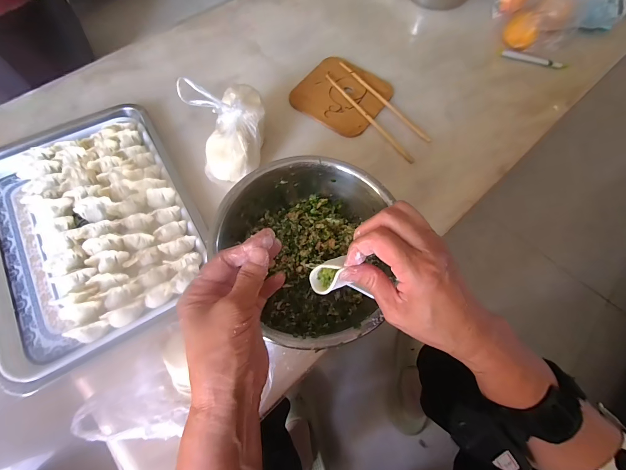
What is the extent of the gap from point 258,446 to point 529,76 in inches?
31.24

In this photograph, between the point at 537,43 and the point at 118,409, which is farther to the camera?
the point at 537,43

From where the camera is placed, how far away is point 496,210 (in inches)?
36.79

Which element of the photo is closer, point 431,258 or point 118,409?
point 431,258

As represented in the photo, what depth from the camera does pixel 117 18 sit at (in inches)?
45.87

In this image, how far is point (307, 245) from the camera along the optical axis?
38.7cm

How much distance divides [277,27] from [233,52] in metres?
0.117

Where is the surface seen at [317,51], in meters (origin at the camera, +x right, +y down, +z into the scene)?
(0.009, -0.373, 0.593)

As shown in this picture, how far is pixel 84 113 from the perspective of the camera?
53.2cm

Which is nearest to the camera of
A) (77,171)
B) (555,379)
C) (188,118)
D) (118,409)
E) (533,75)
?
(555,379)

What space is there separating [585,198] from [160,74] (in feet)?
4.143

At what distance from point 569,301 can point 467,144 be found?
0.643m

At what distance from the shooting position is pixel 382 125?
53.6 cm

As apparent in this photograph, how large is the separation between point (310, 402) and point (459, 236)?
2.088 ft

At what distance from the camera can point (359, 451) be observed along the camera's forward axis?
68.6 cm

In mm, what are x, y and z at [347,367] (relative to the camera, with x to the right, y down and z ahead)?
(87, 331, 735)

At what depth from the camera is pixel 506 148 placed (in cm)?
52.8

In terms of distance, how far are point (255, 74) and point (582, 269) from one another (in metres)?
1.045

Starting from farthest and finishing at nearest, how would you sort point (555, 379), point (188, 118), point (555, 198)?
point (555, 198) > point (188, 118) > point (555, 379)

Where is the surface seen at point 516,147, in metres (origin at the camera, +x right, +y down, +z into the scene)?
(0.367, -0.158, 0.529)

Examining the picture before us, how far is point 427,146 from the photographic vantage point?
0.524m

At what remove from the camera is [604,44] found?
0.639 metres
